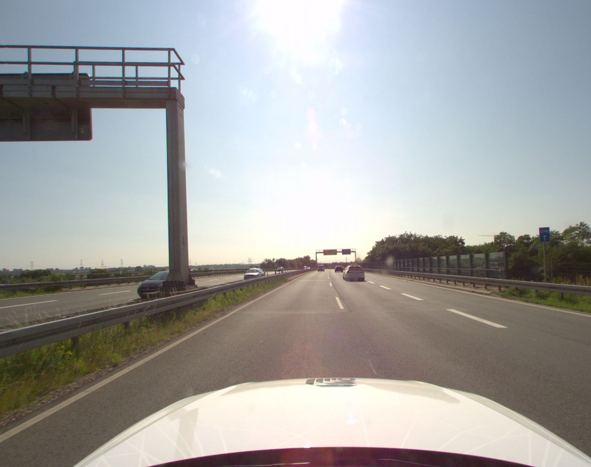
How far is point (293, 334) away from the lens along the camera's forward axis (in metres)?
6.68

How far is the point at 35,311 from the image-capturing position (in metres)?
13.3

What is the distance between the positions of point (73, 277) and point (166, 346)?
24.6 meters

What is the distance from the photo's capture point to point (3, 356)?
385 centimetres

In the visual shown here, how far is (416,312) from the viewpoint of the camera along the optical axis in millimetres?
9158

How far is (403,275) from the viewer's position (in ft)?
116

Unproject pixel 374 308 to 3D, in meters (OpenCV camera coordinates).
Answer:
(2.80, 2.58, 10.19)

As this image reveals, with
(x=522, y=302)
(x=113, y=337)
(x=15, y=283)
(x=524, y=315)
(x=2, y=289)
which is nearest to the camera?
(x=113, y=337)

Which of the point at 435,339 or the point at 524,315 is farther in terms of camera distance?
the point at 524,315

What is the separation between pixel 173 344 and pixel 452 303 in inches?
387

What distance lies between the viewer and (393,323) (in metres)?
7.47

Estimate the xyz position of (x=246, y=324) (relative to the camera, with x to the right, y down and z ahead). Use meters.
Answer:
(-1.24, 2.35, 7.89)

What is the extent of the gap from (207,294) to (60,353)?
18.7 feet

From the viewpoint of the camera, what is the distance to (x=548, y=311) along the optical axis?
29.0 feet

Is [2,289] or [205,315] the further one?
[2,289]

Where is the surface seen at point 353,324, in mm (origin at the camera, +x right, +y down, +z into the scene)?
(1495, 2296, 7484)

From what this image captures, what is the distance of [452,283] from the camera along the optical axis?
20.0m

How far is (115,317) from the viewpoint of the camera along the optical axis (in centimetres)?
589

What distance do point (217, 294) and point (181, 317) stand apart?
2.81 m

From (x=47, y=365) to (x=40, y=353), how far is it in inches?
14.7

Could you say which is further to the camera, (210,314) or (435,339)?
(210,314)

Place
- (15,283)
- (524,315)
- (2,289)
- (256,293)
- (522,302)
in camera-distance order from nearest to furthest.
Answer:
(524,315)
(522,302)
(256,293)
(2,289)
(15,283)

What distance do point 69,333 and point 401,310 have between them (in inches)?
331
